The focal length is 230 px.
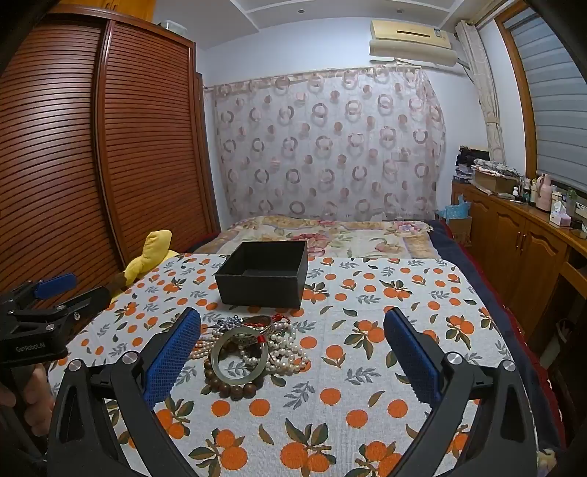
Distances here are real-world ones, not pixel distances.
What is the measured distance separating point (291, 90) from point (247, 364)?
2.26 m

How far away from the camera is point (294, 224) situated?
5.059 feet

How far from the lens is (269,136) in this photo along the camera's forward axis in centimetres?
202.2

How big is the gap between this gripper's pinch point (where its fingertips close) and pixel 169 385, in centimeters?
8.1

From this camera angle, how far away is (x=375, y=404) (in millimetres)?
172

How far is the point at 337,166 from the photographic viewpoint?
200.6 centimetres

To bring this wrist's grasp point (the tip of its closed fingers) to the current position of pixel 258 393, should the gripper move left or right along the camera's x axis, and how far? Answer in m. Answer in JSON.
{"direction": "left", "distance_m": 0.036}

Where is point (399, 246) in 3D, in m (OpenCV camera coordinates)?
(0.563, -0.007, 1.098)

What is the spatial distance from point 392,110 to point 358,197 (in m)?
0.93

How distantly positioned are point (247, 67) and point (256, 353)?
2.54m

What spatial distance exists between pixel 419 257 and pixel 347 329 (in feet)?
2.88

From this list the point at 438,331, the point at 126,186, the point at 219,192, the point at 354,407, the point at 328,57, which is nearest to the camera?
the point at 354,407

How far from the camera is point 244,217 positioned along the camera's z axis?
242.7 cm

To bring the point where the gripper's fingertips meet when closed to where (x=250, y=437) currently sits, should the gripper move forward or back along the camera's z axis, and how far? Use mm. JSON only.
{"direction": "forward", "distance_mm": 22}

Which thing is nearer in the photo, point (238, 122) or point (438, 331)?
point (438, 331)

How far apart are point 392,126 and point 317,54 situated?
1027mm

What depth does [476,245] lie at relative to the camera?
1.36 metres

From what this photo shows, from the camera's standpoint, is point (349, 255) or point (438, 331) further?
point (349, 255)

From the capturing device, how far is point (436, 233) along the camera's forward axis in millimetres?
1150

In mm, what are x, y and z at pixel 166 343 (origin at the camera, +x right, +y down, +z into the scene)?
(-52, 40, 77)

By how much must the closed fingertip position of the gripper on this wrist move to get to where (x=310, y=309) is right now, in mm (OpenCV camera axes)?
(25, 54, 193)

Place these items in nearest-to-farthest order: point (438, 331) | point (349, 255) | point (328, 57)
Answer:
point (438, 331) < point (349, 255) < point (328, 57)

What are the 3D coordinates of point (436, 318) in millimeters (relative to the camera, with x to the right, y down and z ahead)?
(204, 100, 263)

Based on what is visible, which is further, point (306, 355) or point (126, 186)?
point (126, 186)

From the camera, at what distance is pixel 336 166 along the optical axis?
2010 millimetres

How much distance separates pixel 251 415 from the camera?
0.17 m

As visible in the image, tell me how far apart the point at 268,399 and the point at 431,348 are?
18.6cm
